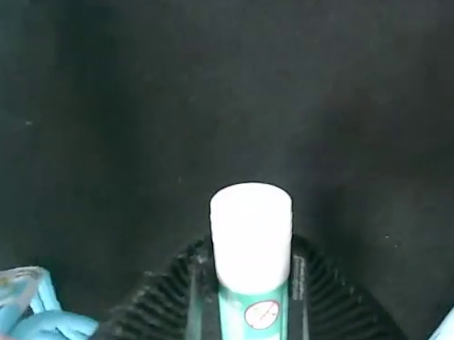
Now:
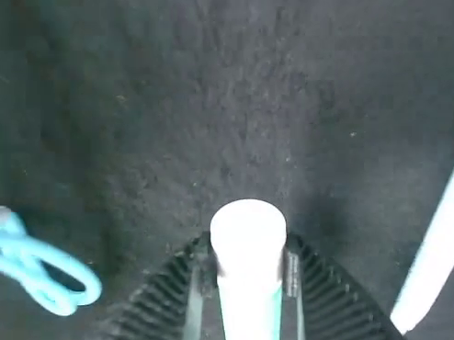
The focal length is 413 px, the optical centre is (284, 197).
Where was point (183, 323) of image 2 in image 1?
on the gripper
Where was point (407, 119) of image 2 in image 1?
[437, 231]
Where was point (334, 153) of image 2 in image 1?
[366, 249]
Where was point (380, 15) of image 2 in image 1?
[431, 147]
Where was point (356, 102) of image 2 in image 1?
[394, 212]
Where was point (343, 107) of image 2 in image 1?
[381, 215]
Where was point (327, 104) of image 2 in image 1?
[368, 210]
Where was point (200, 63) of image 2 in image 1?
[258, 163]
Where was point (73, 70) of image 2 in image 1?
[134, 153]
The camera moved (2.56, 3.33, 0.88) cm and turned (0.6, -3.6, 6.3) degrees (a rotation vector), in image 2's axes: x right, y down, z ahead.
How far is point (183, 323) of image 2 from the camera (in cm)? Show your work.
In image 1: it moves with the camera, so can't triangulate
Depth ≈ 9.4 cm
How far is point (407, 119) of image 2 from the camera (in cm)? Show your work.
In image 1: (437, 231)
Lens distortion: small
Corrected for the turn = (437, 231) rotated by (-0.6, 3.6, -6.3) degrees = (470, 217)
Parallax in y = 217 − 119 = 98 px
Pixels from centre = 217 − 197 = 20 px
Depth = (focal length × move down − pixels from centre × move ahead) / parallax = (413 × 3.33 − 20 × 0.88) / 98 = (1375.29 − 17.6) / 98 = 1357.69 / 98 = 13.9 cm
